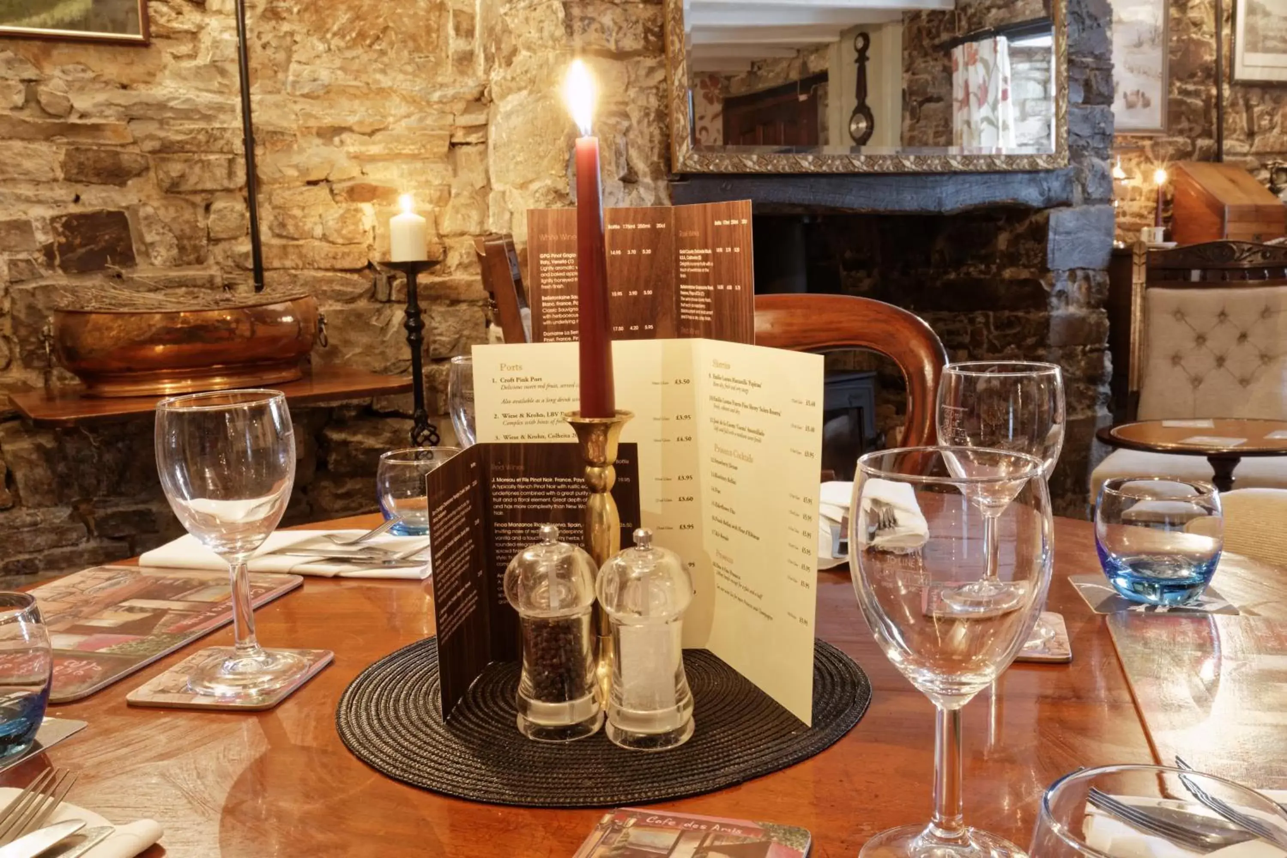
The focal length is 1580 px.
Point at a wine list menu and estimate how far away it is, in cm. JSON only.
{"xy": [704, 478], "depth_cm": 106.8}
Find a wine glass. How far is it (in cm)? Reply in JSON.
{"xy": [231, 513], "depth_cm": 107.2}
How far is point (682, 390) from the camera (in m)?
1.072
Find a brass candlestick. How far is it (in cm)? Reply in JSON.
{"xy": [600, 513], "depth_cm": 101.2}
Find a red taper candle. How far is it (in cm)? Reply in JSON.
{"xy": [590, 255], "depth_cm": 96.4}
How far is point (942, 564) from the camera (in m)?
0.815
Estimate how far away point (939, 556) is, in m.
0.816
